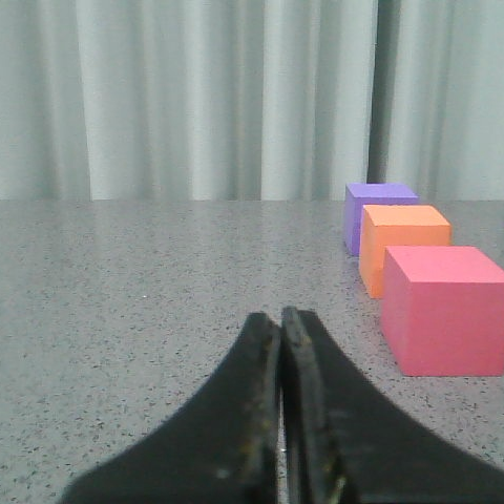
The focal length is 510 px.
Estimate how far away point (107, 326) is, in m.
0.360
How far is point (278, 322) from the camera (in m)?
0.366
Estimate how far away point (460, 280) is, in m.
0.290
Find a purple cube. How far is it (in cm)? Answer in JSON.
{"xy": [360, 194], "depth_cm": 49.5}
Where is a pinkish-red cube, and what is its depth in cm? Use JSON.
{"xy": [447, 305], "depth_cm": 29.2}
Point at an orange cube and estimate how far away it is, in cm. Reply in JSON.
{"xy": [389, 225], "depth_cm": 39.2}
